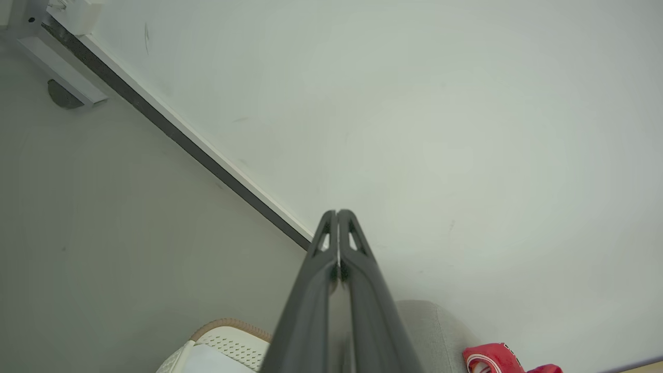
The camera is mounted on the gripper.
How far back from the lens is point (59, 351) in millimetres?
Approx. 329 millimetres.

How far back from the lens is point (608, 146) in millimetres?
Approx. 581 millimetres.

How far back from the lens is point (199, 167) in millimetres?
Approx. 709 millimetres.

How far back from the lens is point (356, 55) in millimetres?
Approx. 536 millimetres.

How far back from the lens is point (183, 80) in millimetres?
Approx. 594 millimetres.

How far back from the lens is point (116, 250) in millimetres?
Approx. 451 millimetres.

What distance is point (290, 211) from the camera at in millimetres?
Approx. 790 millimetres.

